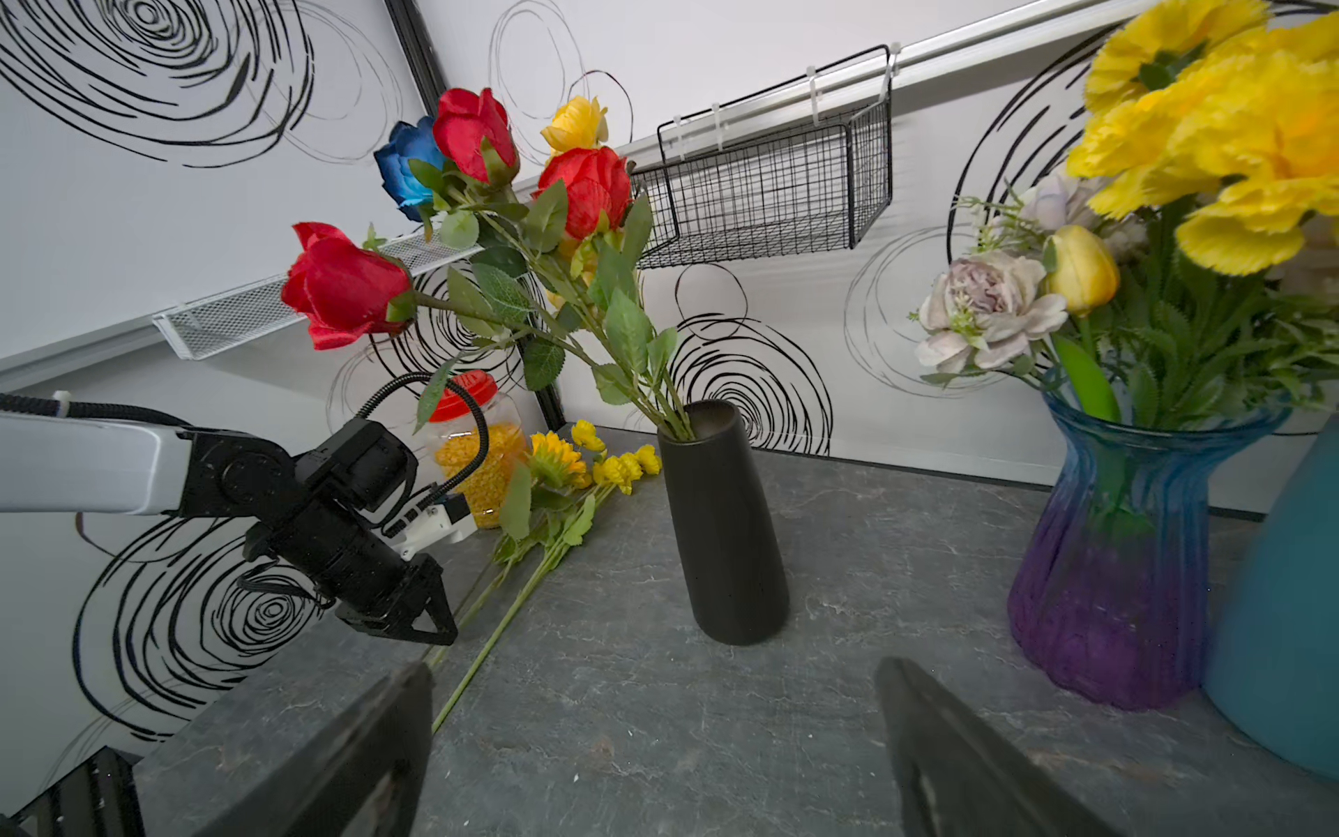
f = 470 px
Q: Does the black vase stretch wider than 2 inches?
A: yes
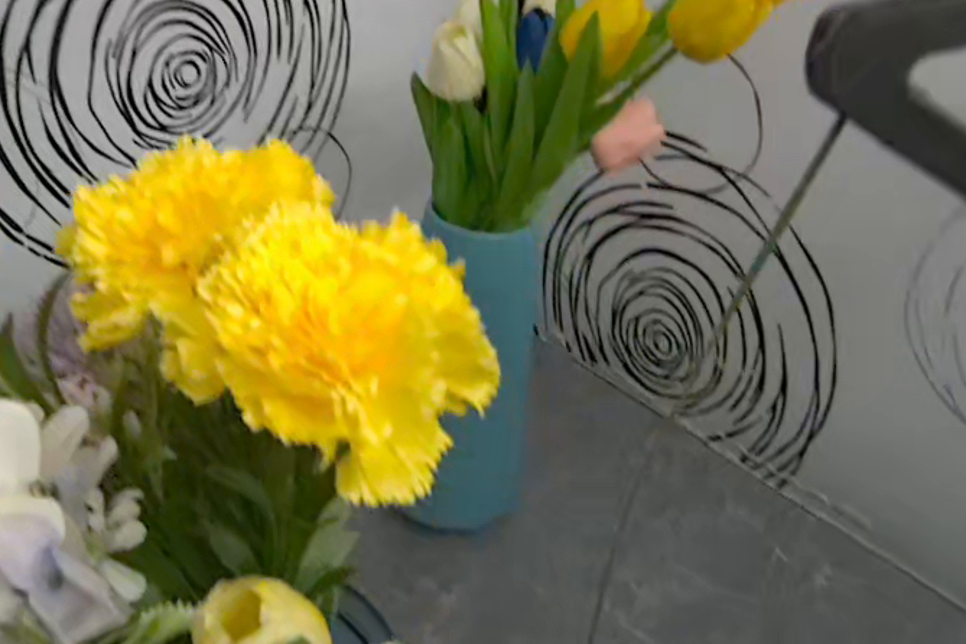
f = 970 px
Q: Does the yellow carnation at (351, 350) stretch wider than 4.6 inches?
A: no
